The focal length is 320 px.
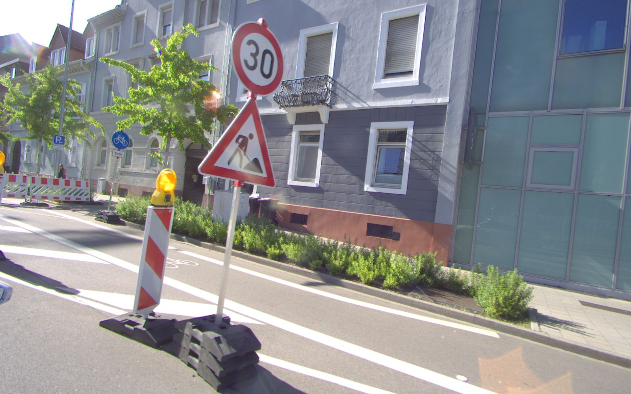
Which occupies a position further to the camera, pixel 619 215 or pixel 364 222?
pixel 364 222

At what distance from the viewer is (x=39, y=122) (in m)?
15.8

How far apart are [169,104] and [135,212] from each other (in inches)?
155

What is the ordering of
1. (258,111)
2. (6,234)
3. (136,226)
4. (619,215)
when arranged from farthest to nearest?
(136,226)
(619,215)
(6,234)
(258,111)

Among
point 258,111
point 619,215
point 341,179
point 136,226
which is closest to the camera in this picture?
point 258,111

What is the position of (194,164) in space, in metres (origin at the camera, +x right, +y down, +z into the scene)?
(-6.86, -2.21, 18.16)

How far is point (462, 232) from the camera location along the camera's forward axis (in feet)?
32.6

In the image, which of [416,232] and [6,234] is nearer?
[6,234]

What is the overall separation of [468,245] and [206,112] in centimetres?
940

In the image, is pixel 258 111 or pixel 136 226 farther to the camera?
pixel 136 226

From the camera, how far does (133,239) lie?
8429mm

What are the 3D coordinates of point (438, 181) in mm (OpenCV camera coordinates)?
(3796, -742, 10106)

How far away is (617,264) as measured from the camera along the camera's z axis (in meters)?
8.02

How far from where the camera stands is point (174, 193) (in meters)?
17.2

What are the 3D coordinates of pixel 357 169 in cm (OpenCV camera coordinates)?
(144, -124, 1152)

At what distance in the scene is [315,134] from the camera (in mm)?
12726

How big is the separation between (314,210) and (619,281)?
8.88 meters

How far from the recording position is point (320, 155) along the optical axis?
12.4 m

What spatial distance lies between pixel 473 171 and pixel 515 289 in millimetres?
4813

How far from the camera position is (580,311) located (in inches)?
258

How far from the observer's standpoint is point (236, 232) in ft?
28.5

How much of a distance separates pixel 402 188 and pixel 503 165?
297 centimetres

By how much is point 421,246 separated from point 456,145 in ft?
10.4
